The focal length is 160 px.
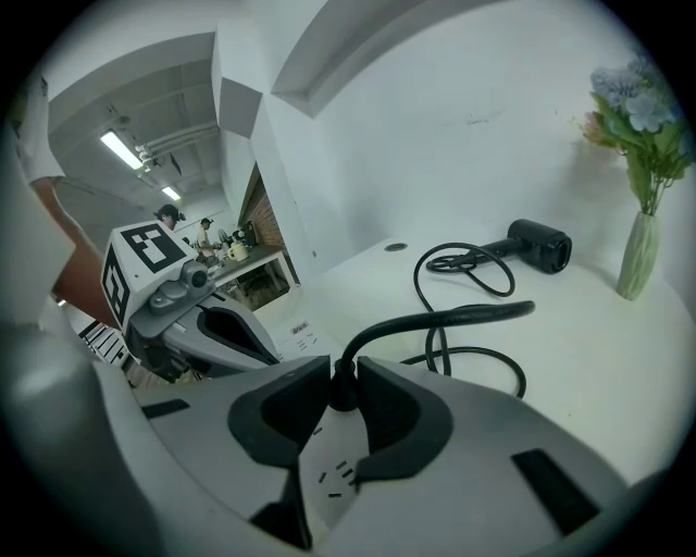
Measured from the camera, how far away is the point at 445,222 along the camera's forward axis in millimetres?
413

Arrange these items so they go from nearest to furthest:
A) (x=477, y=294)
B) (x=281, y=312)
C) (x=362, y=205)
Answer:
(x=477, y=294)
(x=281, y=312)
(x=362, y=205)

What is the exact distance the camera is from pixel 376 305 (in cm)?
26.2

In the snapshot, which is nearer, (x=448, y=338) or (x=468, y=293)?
(x=448, y=338)

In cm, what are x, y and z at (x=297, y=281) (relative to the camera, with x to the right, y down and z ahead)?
(-63.0, 7.6, 199.0)

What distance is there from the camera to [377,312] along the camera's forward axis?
0.797 feet

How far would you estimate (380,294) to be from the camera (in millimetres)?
287

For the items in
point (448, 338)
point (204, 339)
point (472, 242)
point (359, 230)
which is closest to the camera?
point (204, 339)

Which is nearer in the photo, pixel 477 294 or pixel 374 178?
pixel 477 294

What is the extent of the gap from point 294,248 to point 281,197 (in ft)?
0.968

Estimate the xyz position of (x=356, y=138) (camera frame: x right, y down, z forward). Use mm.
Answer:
(29, -491, 492)

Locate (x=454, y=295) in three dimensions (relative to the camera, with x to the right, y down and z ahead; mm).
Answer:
(162, 31, 225)

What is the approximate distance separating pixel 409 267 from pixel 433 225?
0.203 m

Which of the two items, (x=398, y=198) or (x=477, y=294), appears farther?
(x=398, y=198)

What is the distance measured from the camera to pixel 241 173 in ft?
4.923

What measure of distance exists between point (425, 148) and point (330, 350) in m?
0.511

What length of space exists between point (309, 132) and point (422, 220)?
62.4 cm

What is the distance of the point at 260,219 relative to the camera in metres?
2.252

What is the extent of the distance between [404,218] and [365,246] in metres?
0.250

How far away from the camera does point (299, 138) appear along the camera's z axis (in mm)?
570

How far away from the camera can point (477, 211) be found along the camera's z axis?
0.330 m

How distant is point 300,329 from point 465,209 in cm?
45.9

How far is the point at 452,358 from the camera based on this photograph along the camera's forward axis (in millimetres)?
141
